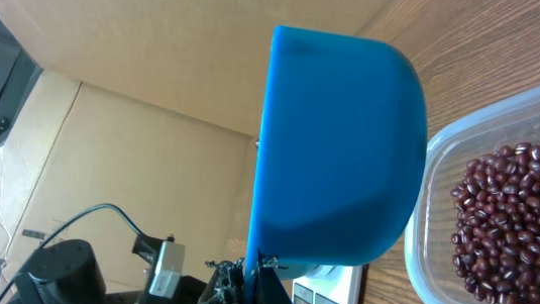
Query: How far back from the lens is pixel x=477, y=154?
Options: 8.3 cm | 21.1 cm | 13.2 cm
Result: 21.1 cm
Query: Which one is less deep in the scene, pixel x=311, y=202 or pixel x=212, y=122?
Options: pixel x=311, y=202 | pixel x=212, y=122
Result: pixel x=311, y=202
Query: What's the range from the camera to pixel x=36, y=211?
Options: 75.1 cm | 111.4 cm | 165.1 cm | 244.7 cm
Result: 111.4 cm
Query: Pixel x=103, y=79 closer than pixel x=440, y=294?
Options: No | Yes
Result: No
